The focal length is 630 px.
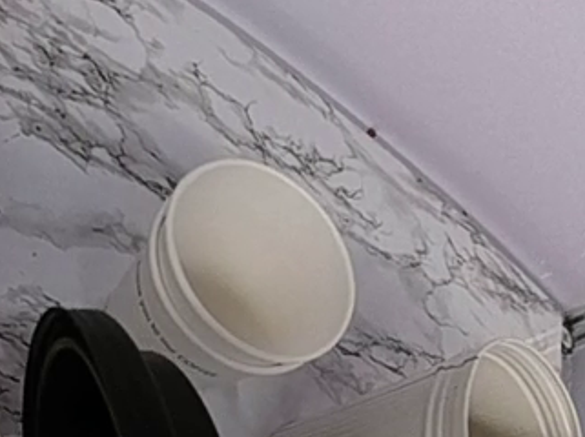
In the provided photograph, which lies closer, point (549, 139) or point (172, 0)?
point (172, 0)

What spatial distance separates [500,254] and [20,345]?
48.4cm

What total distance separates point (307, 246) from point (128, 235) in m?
0.133

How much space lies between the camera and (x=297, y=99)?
1.762 ft

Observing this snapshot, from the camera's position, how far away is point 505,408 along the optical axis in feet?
1.004

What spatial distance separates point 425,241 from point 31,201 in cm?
34.0

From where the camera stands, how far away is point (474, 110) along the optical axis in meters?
0.569

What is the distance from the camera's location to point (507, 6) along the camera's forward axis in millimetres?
493

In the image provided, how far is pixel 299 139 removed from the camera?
509 millimetres

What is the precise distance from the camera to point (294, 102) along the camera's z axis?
530 millimetres

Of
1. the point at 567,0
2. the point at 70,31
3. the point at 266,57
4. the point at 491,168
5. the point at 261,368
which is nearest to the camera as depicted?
the point at 261,368

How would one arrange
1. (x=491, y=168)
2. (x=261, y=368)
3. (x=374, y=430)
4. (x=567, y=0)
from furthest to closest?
(x=491, y=168), (x=567, y=0), (x=374, y=430), (x=261, y=368)

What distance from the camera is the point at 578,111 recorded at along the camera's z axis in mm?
537

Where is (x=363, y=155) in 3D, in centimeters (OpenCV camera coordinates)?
(6.3, -5.6, 55.4)

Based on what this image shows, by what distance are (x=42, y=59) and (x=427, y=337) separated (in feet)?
1.160

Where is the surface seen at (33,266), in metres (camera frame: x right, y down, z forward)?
(-0.139, 0.025, 0.317)

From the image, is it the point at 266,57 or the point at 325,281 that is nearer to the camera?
the point at 325,281

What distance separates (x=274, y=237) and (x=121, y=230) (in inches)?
4.74

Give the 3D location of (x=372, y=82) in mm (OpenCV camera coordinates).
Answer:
(77, -126, 579)

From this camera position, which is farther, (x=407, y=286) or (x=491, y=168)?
(x=491, y=168)

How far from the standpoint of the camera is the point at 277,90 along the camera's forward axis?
0.526m

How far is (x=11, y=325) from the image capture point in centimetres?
29.3

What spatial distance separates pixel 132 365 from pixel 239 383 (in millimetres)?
270
